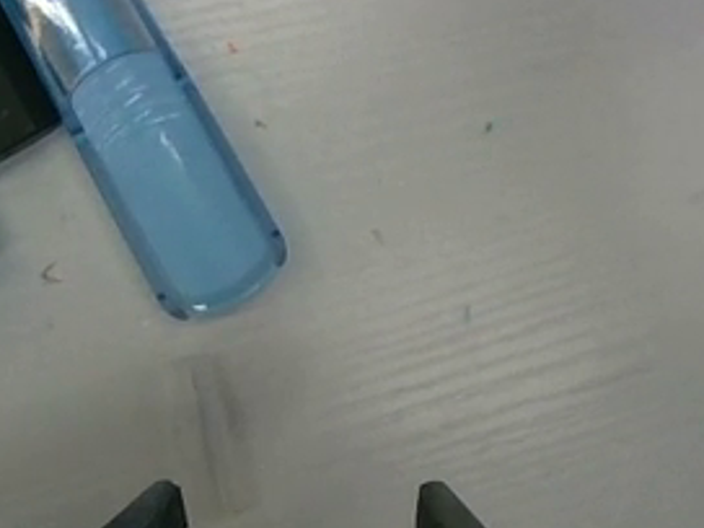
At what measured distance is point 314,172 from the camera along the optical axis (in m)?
0.21

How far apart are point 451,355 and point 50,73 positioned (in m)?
0.10

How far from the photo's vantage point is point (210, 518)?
20.4 cm

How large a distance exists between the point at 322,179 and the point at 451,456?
6.3 centimetres

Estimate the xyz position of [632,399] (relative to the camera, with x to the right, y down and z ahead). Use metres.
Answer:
(0.061, 0.029, 0.216)

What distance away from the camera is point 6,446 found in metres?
0.20

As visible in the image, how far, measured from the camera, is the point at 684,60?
0.22 metres

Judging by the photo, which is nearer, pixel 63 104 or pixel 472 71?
pixel 63 104

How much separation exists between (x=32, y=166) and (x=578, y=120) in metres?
0.11

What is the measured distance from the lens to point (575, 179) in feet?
0.70

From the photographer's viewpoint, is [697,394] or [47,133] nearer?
[47,133]

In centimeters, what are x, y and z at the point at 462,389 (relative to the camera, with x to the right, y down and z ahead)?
(2.3, 2.7, 21.1)

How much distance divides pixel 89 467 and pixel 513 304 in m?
0.09

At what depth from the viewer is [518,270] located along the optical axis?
0.21 m

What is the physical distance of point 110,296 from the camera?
7.91 inches

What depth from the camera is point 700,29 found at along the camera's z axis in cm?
21.6

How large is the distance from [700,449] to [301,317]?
0.09 m

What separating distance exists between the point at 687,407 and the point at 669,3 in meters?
0.09

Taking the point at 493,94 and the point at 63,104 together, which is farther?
the point at 493,94

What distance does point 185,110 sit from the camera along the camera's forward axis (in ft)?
0.63

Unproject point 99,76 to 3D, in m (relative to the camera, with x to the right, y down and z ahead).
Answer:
(-0.046, -0.034, 0.189)
